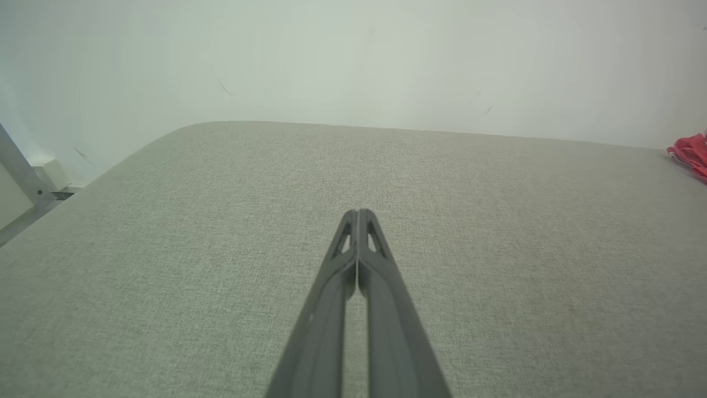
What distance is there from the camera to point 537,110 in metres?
0.577

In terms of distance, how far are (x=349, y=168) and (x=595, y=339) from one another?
260 millimetres

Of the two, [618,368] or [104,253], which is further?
[104,253]

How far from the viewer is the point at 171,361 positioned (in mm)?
155

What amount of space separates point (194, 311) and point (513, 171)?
357 millimetres

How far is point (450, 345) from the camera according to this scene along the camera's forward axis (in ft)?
0.548

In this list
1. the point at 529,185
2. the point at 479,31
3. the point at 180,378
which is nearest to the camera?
the point at 180,378

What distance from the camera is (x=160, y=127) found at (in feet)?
2.071

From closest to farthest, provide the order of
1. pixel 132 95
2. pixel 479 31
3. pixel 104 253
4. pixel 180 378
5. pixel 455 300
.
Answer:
pixel 180 378
pixel 455 300
pixel 104 253
pixel 479 31
pixel 132 95

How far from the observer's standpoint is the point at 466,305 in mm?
186

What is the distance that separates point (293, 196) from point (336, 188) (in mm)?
45

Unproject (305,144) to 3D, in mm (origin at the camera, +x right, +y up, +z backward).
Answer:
(-69, 92, -369)

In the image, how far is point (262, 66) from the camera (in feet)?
1.805

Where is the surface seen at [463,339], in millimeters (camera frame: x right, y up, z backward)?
(70, -83, -170)

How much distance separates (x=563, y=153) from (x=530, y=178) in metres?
0.129

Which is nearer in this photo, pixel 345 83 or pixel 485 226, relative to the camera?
pixel 485 226

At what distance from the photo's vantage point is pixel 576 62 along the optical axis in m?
0.519

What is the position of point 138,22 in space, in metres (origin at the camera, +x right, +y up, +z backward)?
(-0.440, 0.384, -0.506)

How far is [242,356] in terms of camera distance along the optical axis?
0.160 m

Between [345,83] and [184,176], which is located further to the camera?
[345,83]

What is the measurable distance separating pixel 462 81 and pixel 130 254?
0.618 metres

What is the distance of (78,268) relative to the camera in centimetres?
20.3

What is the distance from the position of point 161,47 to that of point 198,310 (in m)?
0.620
